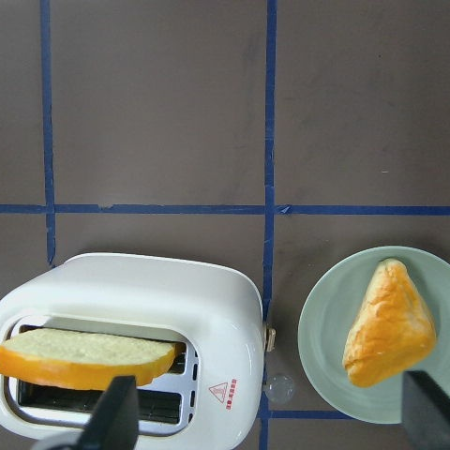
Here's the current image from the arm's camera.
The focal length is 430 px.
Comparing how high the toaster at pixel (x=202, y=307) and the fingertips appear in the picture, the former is higher.
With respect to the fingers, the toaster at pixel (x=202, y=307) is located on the left.
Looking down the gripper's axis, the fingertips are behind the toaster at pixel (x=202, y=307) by 17 cm.
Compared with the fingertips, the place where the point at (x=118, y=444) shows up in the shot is lower.
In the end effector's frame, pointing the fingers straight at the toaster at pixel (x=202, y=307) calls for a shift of 4 cm to the left and 2 cm down.
